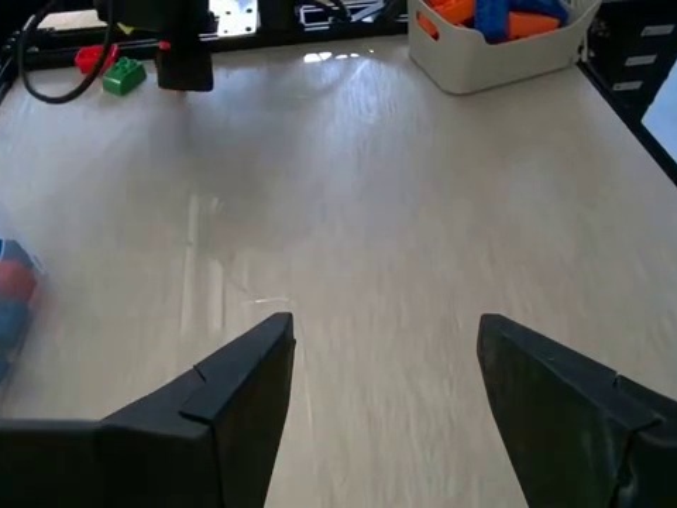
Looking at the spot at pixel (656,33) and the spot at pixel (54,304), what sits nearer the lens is the spot at pixel (54,304).
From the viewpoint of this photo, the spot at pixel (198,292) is 37.9 cm away.
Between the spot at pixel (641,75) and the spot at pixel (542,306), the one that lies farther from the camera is the spot at pixel (641,75).
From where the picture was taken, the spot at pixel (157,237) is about 41.7 cm away.
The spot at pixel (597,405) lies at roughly 6.4 cm from the camera.
